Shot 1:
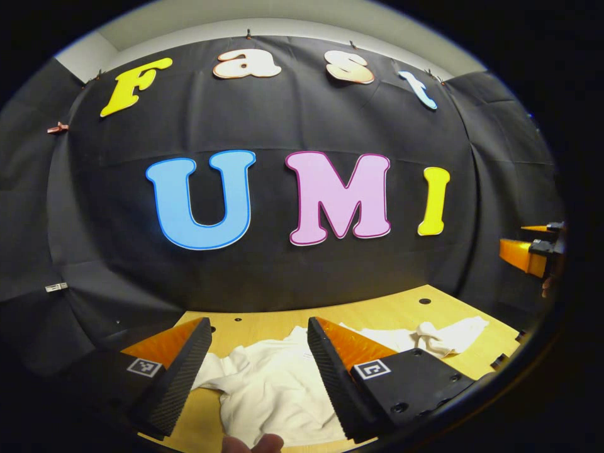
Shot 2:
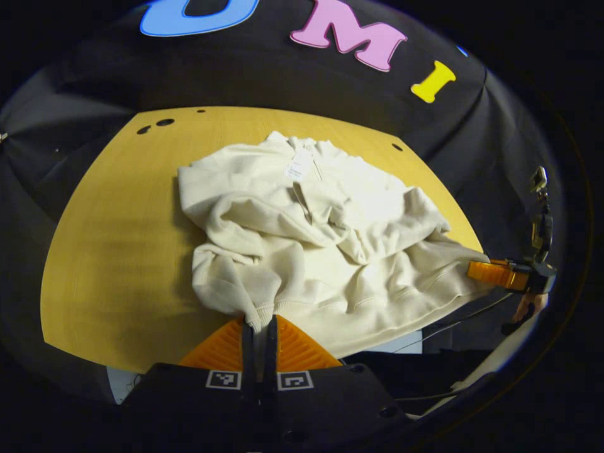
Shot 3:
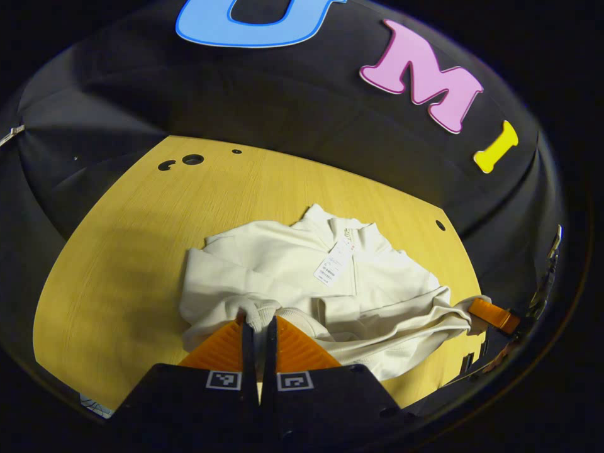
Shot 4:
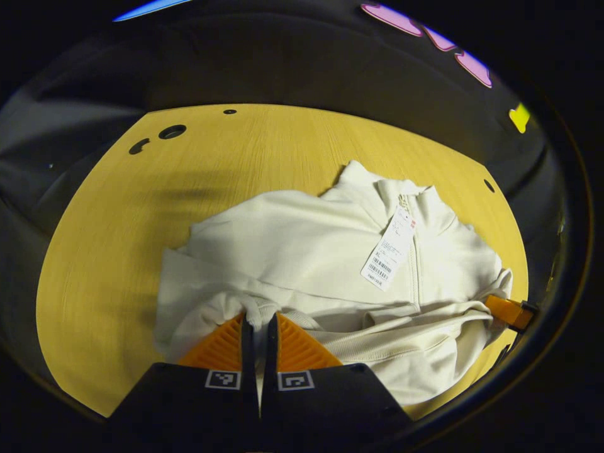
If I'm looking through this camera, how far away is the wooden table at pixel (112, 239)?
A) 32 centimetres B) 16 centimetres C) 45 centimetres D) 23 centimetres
B) 16 centimetres
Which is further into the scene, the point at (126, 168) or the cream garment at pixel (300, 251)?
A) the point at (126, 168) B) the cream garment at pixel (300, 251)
A) the point at (126, 168)
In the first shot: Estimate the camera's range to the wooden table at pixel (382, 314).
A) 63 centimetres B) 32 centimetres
A) 63 centimetres
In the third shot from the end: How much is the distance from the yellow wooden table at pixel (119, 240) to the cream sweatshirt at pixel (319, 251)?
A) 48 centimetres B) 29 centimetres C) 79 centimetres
B) 29 centimetres
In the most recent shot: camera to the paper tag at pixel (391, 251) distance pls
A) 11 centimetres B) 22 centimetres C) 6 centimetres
B) 22 centimetres
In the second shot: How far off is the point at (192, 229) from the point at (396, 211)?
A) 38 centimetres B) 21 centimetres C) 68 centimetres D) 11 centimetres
A) 38 centimetres
